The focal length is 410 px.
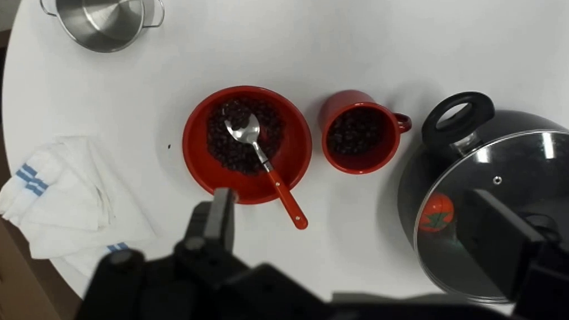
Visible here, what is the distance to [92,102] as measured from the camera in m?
0.538

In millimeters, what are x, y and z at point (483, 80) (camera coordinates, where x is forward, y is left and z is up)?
(542, -256, 103)

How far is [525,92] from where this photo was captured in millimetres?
551

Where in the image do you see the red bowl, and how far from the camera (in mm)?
(295,172), 537 mm

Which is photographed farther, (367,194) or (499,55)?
(367,194)

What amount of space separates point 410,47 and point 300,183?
233mm

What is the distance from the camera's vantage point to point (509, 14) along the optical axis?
51.0 cm

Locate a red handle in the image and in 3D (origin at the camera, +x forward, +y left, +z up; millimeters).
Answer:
(286, 196), at (523, -2, -47)

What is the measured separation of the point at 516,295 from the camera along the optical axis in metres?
0.128

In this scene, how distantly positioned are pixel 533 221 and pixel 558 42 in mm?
232

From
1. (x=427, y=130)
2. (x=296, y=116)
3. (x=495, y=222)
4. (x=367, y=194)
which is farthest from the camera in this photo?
(x=367, y=194)

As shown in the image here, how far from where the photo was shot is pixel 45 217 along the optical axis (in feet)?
1.913

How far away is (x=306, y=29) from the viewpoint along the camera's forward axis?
50.7cm

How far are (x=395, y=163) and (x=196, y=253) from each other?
1.668 ft

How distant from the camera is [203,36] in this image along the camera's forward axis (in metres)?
0.507

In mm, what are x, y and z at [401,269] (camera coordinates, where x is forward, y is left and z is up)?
(666, -186, -175)

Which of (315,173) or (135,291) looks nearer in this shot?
(135,291)

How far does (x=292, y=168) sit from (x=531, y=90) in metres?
0.329

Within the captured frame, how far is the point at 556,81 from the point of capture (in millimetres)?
546
